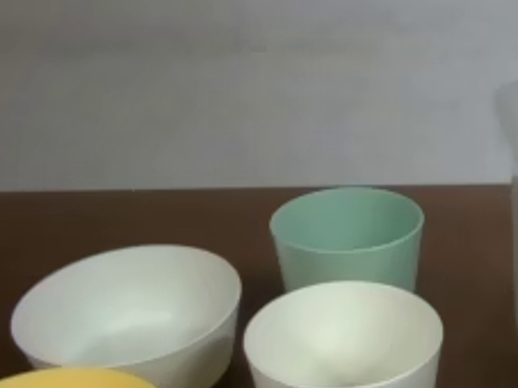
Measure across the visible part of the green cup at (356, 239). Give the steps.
Real span ≈ 7.6 cm
Endpoints: (274, 239), (418, 239)
Apparent span = 418 - 274 = 144 px
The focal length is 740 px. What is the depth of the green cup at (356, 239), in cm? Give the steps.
Distance from the camera = focal length · real span / apparent span = 740 · 7.6 / 144 = 39.1 cm
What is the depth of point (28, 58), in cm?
60.5
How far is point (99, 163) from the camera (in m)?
0.64
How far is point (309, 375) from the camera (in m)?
0.33
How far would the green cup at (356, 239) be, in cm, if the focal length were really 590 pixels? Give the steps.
Distance from the camera = focal length · real span / apparent span = 590 · 7.6 / 144 = 31.1 cm
